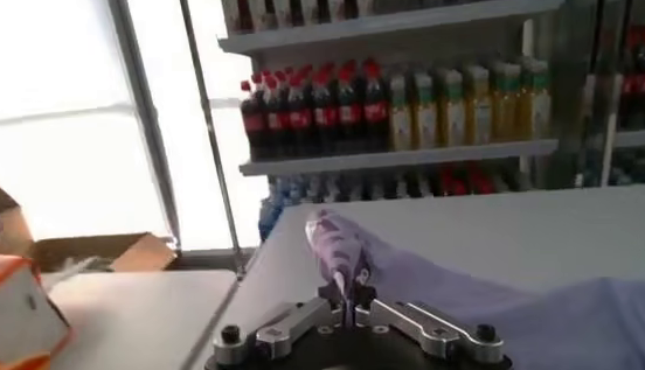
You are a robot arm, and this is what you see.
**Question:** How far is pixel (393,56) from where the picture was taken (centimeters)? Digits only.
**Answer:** 135

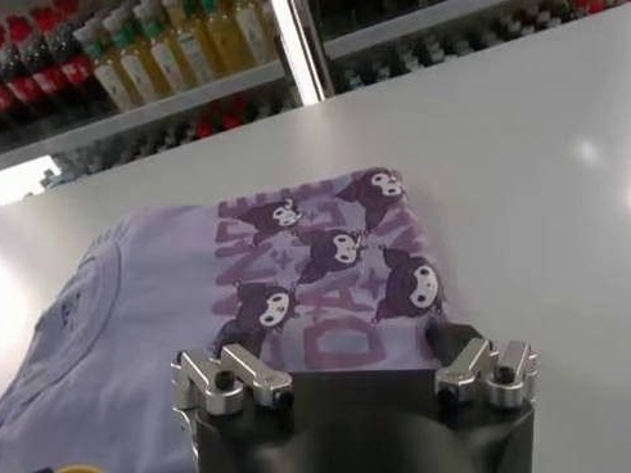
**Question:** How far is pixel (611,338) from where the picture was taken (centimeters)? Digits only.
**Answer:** 19

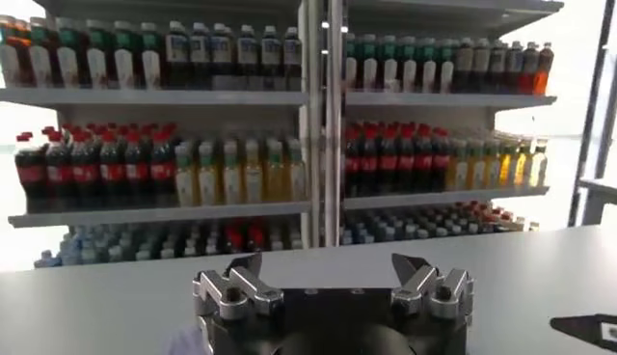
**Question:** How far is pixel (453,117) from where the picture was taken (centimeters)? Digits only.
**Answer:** 154

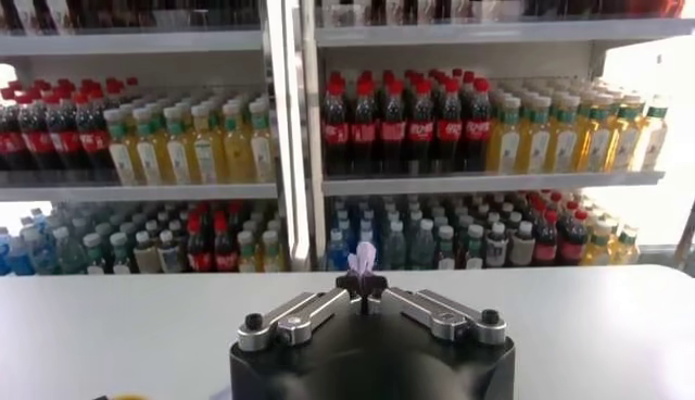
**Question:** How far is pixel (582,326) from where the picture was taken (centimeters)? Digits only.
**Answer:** 32

